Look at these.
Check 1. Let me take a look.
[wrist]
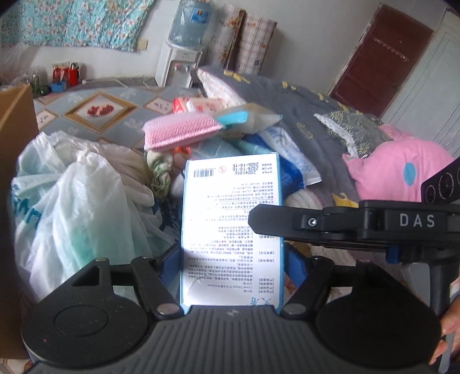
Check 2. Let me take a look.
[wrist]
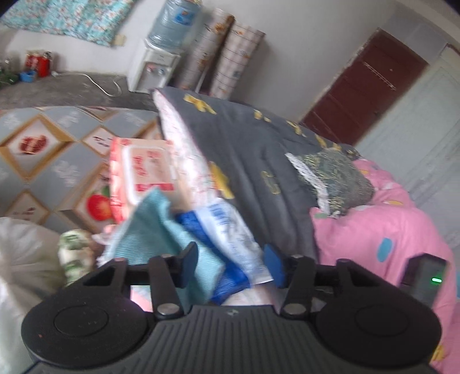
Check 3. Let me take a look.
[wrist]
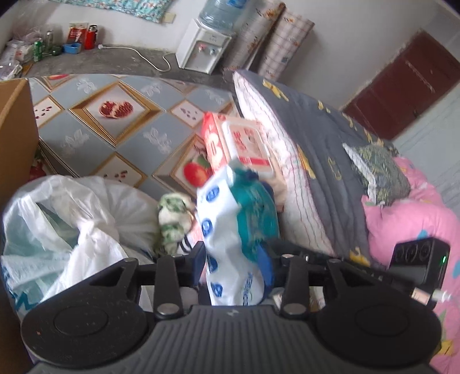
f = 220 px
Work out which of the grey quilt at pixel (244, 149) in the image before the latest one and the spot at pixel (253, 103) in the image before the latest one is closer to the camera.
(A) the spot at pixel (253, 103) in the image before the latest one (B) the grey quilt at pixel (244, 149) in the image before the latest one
B
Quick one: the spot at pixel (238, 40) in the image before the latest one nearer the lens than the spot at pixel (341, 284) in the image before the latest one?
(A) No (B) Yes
A
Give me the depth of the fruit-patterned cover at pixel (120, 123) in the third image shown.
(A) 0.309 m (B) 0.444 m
A
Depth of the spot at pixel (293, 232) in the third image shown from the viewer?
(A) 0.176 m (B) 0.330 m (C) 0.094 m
B
